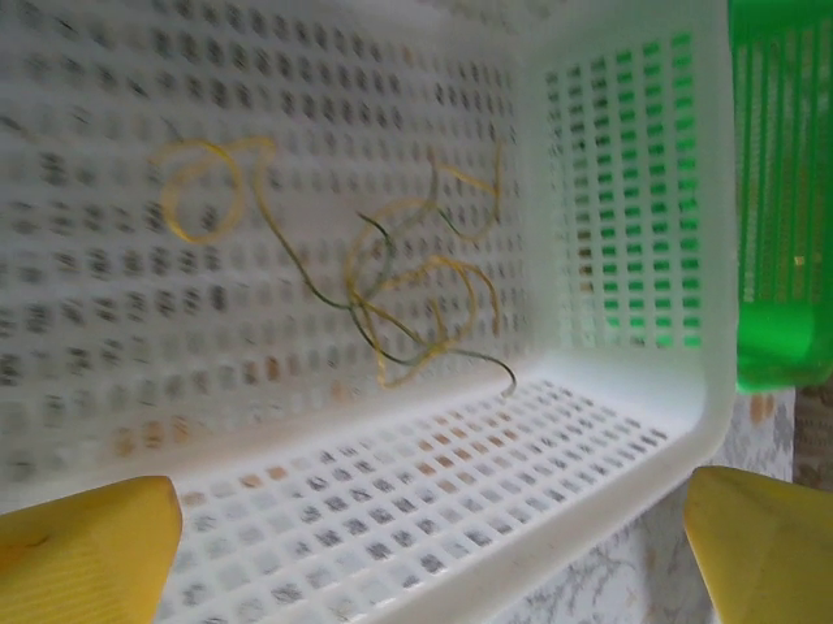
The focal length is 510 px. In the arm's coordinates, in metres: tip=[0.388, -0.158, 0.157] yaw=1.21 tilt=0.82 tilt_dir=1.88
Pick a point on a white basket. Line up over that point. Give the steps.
White basket: pixel (241, 371)
Going straight down, the gripper lands at: (207, 408)
Error right in the image ≈ 0.014 m
Error up in the image ≈ 0.015 m
Image right, in the arm's axes = (cos(yaw), sin(yaw)) = (cos(1.21), sin(1.21)) = (0.353, 0.936)
Image up, in the arm's axes = (-sin(yaw), cos(yaw)) = (-0.936, 0.353)
Move = error right × image right + error up × image up = 0.014 × (0.353, 0.936) + 0.015 × (-0.936, 0.353) = (-0.009, 0.018) m
Target = tip + move = (0.388, -0.158) + (-0.009, 0.018) = (0.379, -0.140) m
Distance to move = √((-0.009)² + 0.018²) = 0.02012 m
Already lined up (within 0.02 m)? 0.02012 ≥ 0.02, so no
